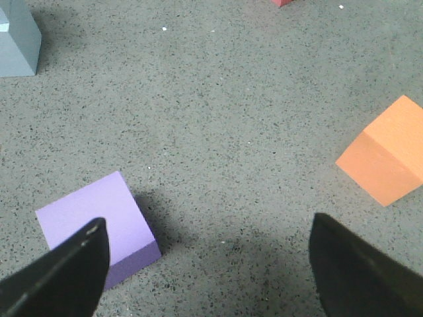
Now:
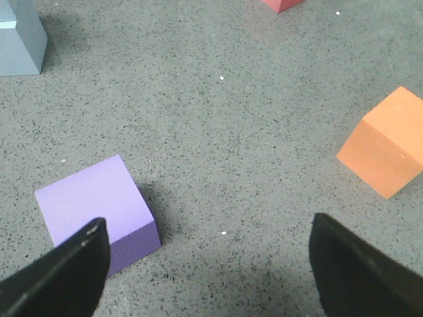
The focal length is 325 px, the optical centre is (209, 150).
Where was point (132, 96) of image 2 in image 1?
[130, 99]
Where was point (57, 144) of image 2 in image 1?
[56, 151]
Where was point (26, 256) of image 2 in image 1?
hidden
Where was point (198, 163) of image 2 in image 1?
[198, 170]
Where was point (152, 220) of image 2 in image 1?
[152, 239]
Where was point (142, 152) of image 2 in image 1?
[141, 158]
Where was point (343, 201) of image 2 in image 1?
[341, 208]
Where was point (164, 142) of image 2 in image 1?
[164, 148]
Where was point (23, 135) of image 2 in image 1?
[21, 141]
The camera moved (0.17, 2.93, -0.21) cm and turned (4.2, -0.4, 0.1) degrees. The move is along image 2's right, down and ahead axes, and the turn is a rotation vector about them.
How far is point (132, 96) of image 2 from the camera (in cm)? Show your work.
Same point in image 1: (130, 99)
Lens distortion: small
Without the rotation = (130, 99) rotated by (-4.2, 0.4, -0.1) degrees = (133, 123)
Parallax in y = 123 - 96 = 27 px
Pixels from centre = 123 - 150 = -27 px
Depth = (focal length × move down - pixels from centre × move ahead) / parallax = (325 × 2.93 - (-27) × (-0.21)) / 27 = (952.25 - 5.67) / 27 = 946.58 / 27 = 35.1 cm
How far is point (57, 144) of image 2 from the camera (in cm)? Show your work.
Same point in image 1: (56, 151)
Lens distortion: small
Without the rotation = (56, 151) rotated by (-4.2, 0.4, -0.1) degrees = (58, 175)
Parallax in y = 175 - 144 = 31 px
Pixels from centre = 175 - 150 = 25 px
Depth = (focal length × move down - pixels from centre × move ahead) / parallax = (325 × 2.93 - 25 × (-0.21)) / 31 = (952.25 - (-5.25)) / 31 = 957.5 / 31 = 30.9 cm
